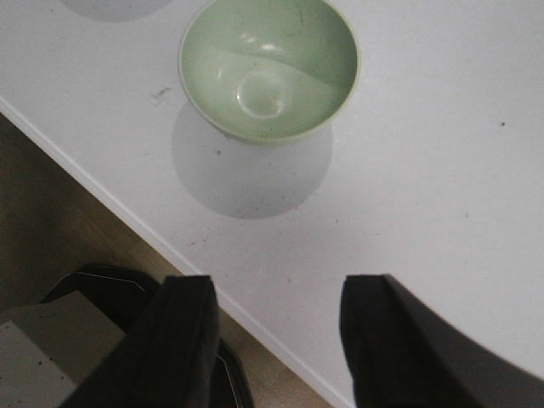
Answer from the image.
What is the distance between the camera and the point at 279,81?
Maybe 367 millimeters.

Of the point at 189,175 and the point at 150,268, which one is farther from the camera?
It would be the point at 150,268.

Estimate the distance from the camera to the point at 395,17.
About 389 millimeters from the camera.

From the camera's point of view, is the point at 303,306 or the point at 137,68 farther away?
The point at 137,68 is deeper.

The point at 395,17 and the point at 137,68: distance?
approx 239 millimeters

